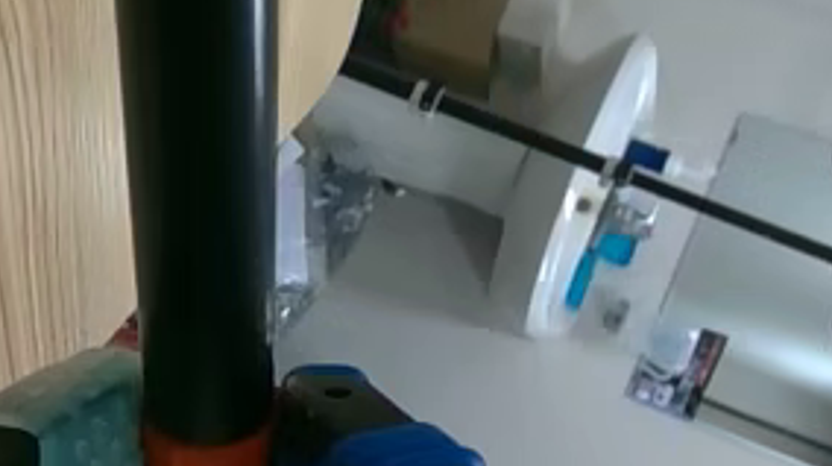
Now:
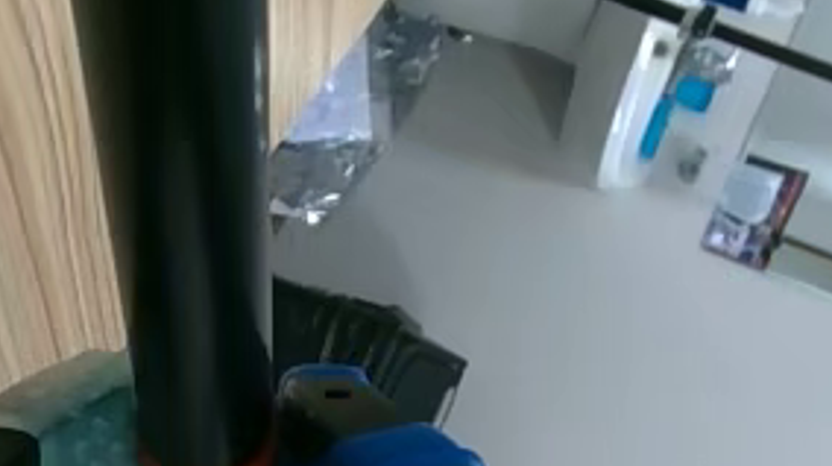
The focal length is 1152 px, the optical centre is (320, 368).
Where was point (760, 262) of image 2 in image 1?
[684, 415]
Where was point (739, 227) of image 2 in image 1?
[662, 377]
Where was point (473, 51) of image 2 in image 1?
[405, 204]
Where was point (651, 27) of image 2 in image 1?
[575, 180]
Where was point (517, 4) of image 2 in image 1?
[448, 157]
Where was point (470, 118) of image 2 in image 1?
[403, 267]
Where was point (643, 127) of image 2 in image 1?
[568, 277]
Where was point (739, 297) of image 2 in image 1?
[665, 443]
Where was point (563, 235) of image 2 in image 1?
[493, 382]
